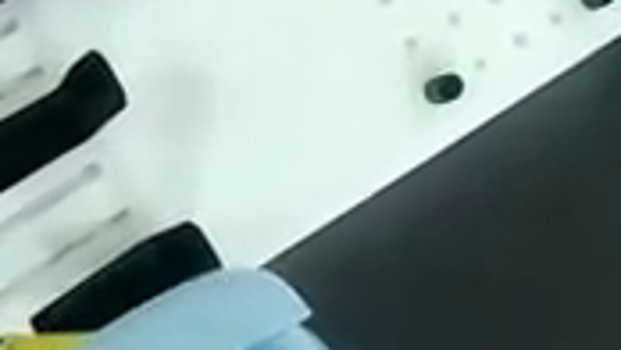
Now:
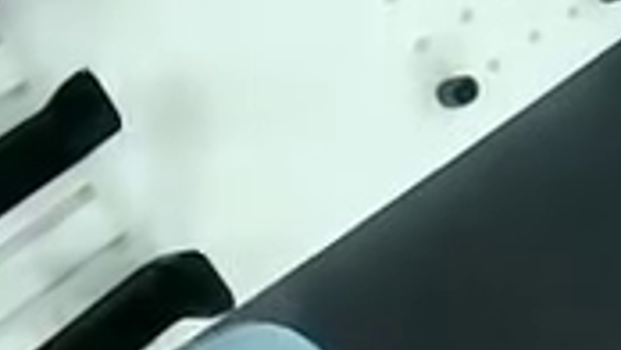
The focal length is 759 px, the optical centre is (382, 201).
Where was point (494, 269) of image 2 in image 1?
[476, 261]
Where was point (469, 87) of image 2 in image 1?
[455, 85]
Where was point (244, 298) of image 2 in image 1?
[234, 268]
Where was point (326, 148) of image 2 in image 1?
[318, 137]
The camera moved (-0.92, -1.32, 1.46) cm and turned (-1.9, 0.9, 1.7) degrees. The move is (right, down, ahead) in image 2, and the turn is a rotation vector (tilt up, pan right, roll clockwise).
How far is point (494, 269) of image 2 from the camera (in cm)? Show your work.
Same point in image 1: (476, 261)
Lens distortion: small
With the camera's turn undone = (476, 261) rotated by (1.9, -0.9, -1.7) degrees = (465, 233)
Parallax in y = 233 - 269 = -36 px
Pixels from centre = 233 - 201 = 32 px
Depth = (focal length * move down - pixels from centre * move ahead) / parallax = (759 * (-1.32) - 32 * 1.46) / (-36) = (-1001.88 - 46.72) / (-36) = -1048.6 / (-36) = 29.1 cm
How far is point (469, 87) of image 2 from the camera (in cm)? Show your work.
Same point in image 1: (455, 85)
Lens distortion: small
With the camera's turn undone = (455, 85) rotated by (1.9, -0.9, -1.7) degrees = (440, 57)
Parallax in y = 57 - 87 = -30 px
Pixels from centre = 57 - 201 = -144 px
Depth = (focal length * move down - pixels from centre * move ahead) / parallax = (759 * (-1.32) - (-144) * 1.46) / (-30) = (-1001.88 - (-210.24)) / (-30) = -791.64 / (-30) = 26.4 cm
